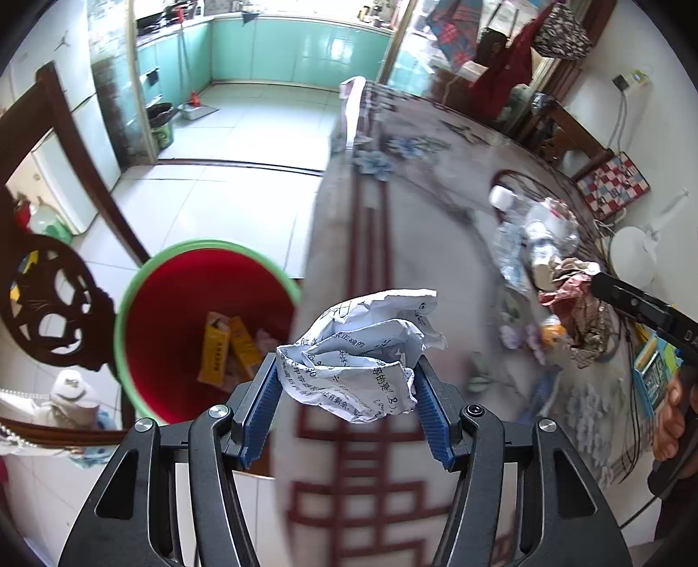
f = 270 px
(1) Report the depth value at pixel <278, 428>.
1. 854 mm 2. 397 mm 3. 86 mm 4. 184 mm
Solution: 4
(2) Out of pixel <375, 360> and pixel <197, 143>, which one is the farther away?
1. pixel <375, 360> 2. pixel <197, 143>
Solution: 2
(3) What depth does the camera see pixel <370, 404> at?
1. 377 mm 2. 91 mm 3. 147 mm 4. 235 mm
Solution: 2
(4) Find which of pixel <393, 80> and pixel <152, 207> lies farther from the camera.
1. pixel <393, 80> 2. pixel <152, 207>
Solution: 2
(5) What distance separates pixel <158, 231> from the camera?
1. 4653 mm 2. 1010 mm 3. 9988 mm 4. 2168 mm
Solution: 2
